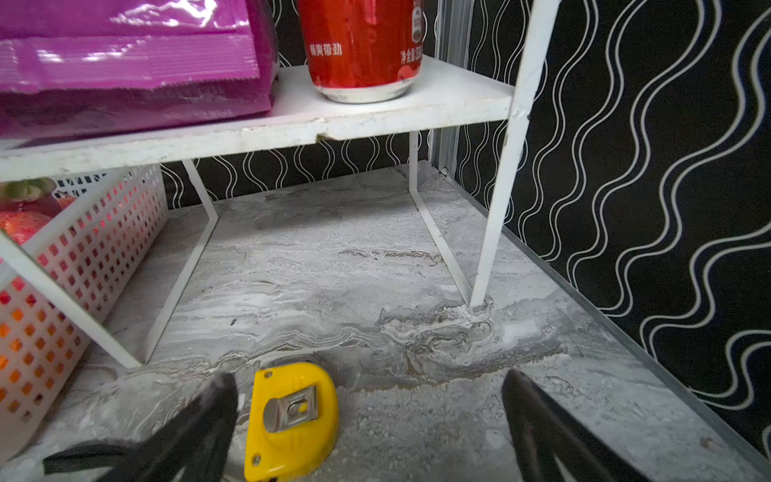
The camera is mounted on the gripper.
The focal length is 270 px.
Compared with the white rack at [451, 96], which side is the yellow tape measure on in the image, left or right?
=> Left.
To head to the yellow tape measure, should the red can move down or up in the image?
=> Down.
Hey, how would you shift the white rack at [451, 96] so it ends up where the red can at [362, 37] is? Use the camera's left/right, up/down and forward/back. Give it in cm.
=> 4.9 cm to the left / 1.4 cm up / 2.4 cm back.
